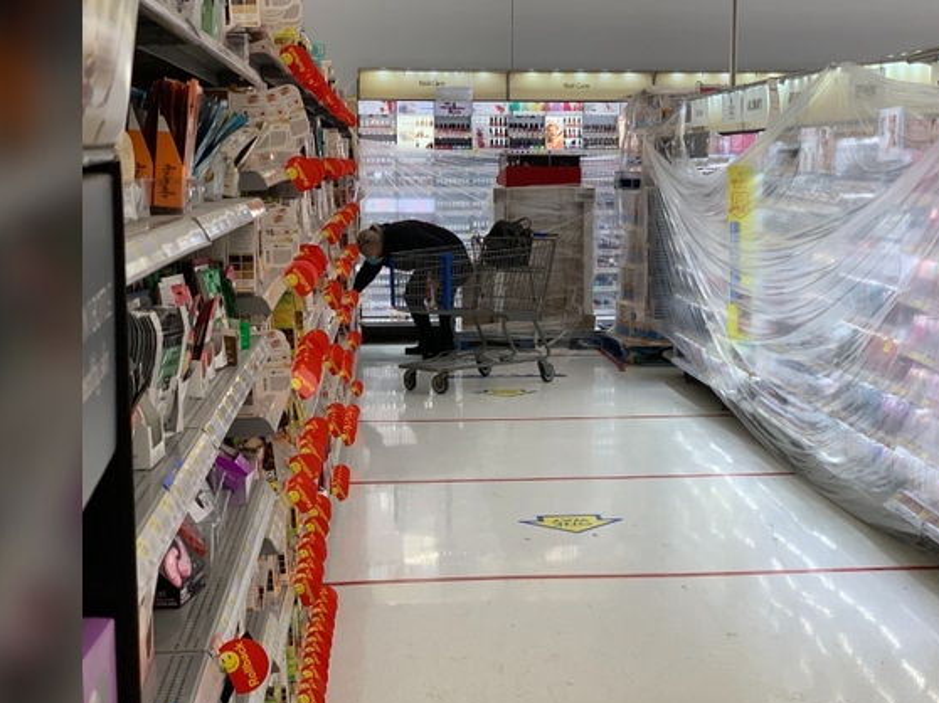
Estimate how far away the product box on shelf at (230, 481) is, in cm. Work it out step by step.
Edges: (247, 461), (229, 502)
Real size ≈ 10.0 cm
Size in the image = √((247 − 229)² + (502 − 461)²) = 45 px
Focal length ≈ 1270 px
Depth = focal length × real size / size in the image = 1270 × 10.0 / 45 = 282.2 cm
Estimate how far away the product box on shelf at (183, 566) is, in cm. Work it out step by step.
Edges: (180, 534), (169, 608)
Real size ≈ 12.7 cm
Size in the image = √((180 − 169)² + (608 − 534)²) = 75 px
Depth = focal length × real size / size in the image = 1270 × 12.7 / 75 = 215.1 cm
